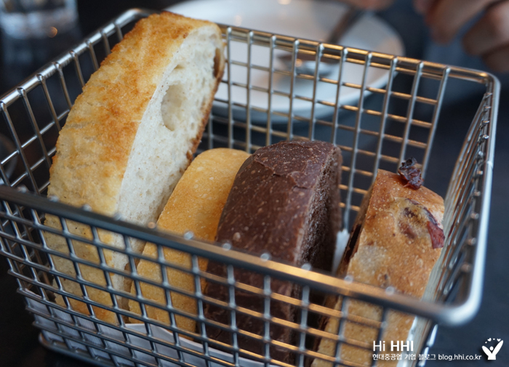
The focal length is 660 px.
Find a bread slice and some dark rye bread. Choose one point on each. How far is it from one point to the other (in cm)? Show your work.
Bread slice: at (134, 136), depth ≈ 25.5 cm
Dark rye bread: at (278, 228), depth ≈ 23.2 cm
Offset in the image plane ≈ 6.5 cm
Depth offset = 25.5 − 23.2 = 2.3 cm
Distance = √(offset in the image plane² + depth offset²) = √(6.5² + 2.3²) = 6.9 cm
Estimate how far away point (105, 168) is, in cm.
24.8
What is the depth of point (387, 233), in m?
0.246
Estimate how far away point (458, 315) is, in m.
0.184
